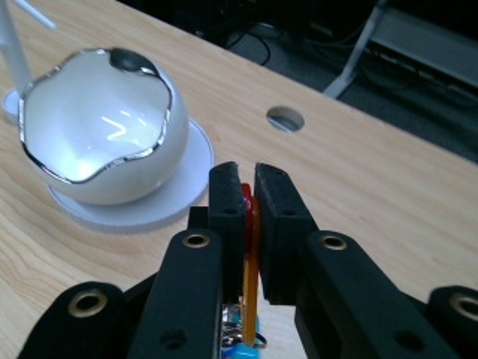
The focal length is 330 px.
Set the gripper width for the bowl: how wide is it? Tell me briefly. Best guess: 0.123 m.
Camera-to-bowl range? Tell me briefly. I'd estimate 0.315 m.
